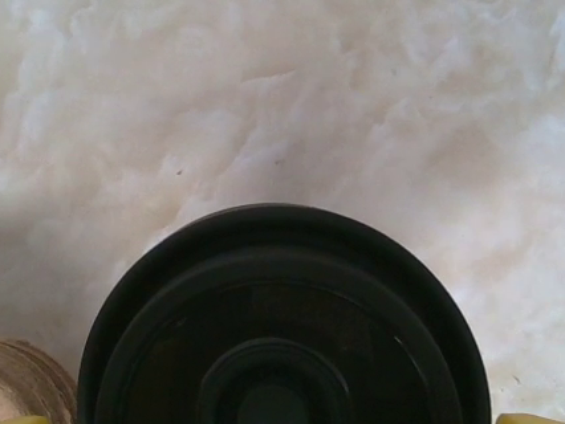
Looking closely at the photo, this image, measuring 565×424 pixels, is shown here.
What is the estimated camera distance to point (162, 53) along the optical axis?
0.230 metres

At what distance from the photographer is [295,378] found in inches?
3.62

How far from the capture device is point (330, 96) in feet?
0.734

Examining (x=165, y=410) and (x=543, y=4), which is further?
(x=543, y=4)

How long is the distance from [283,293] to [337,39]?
0.523ft

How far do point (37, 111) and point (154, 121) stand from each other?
5.3 cm

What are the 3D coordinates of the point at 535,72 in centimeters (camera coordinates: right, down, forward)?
(10.4, -5.7, 22.0)

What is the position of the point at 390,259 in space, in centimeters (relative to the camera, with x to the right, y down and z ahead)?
(2.1, 0.9, 10.3)

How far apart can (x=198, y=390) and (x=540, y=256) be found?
0.170 meters

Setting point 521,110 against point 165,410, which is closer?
point 165,410

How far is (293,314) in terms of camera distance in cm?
9.4

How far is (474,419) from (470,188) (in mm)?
135

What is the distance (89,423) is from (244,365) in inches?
1.49

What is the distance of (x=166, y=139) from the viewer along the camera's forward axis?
0.227m

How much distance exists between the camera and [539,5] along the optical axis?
22.2 centimetres

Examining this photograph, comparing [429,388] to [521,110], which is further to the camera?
[521,110]

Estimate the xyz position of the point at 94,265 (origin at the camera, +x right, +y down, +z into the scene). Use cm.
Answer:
(-8.2, 2.3, 22.4)

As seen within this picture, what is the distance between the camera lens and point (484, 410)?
0.098 m

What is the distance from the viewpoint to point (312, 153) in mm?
222

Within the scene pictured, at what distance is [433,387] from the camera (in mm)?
93

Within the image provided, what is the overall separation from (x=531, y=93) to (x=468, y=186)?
0.151 feet
